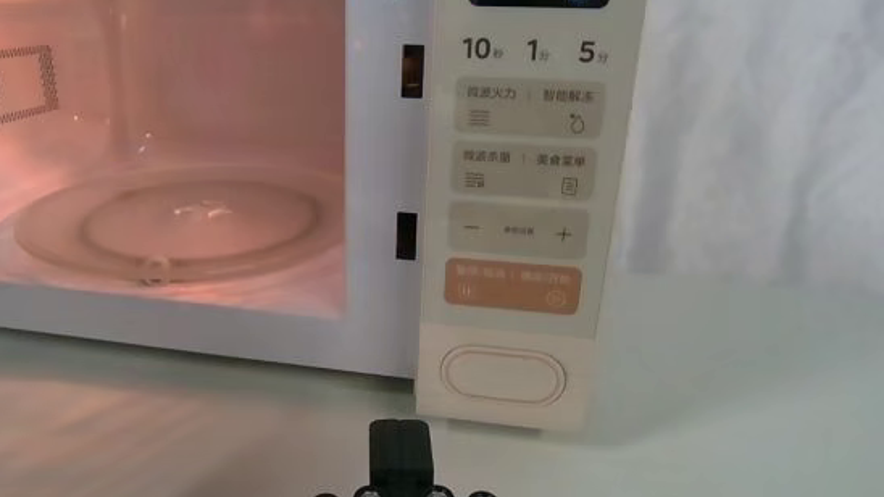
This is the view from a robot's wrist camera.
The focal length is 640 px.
what length is the orange button near (476, 284)
Give it in inches. No need to be exact. Spell it out. Answer: Two inches.
